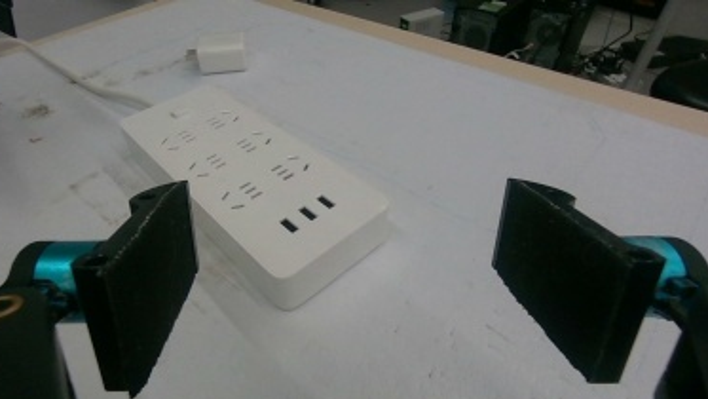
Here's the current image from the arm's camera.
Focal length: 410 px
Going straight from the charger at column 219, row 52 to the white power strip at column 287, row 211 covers 26.3 cm.
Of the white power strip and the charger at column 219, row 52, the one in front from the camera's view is the white power strip.
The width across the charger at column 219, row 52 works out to 3.9 cm.
